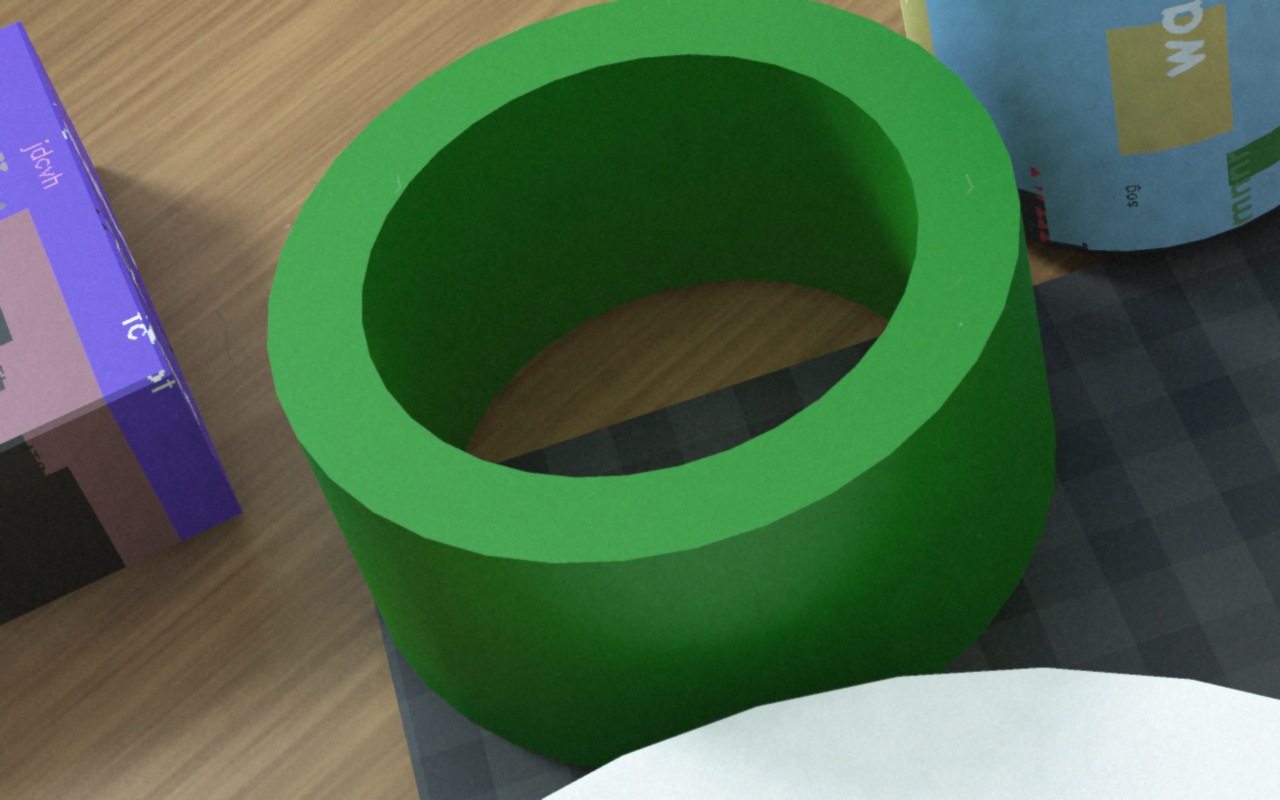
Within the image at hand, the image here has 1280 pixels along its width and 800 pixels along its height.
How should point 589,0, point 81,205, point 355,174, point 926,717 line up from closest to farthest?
point 926,717
point 355,174
point 81,205
point 589,0

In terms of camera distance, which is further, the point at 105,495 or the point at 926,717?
the point at 105,495

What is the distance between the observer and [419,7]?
49.6cm

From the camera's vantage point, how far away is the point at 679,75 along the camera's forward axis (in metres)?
0.403

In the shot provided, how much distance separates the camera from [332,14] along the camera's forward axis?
500mm

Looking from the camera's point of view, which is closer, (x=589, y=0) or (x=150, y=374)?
(x=150, y=374)

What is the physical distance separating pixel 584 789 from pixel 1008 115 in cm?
11.9

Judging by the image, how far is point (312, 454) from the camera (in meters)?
0.366

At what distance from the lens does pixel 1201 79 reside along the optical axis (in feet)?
1.283

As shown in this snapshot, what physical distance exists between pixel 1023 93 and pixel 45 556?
15.8 cm

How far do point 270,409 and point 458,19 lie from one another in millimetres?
89

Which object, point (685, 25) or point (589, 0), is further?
point (589, 0)

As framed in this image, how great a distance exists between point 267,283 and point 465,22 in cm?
6.4

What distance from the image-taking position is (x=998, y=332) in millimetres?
357

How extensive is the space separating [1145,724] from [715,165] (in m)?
0.115

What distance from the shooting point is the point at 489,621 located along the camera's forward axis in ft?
1.190

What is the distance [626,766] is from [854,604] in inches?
1.41

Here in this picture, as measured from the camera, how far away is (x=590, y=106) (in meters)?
0.407

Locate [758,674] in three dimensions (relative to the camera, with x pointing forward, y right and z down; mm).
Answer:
(364, 15, 35)

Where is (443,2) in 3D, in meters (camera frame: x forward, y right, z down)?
(0.496, -0.035, -0.070)

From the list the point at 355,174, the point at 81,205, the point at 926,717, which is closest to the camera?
the point at 926,717

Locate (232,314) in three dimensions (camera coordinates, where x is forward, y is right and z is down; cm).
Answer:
(45.7, -6.6, -1.4)

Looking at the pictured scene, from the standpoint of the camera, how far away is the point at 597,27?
40.8 centimetres
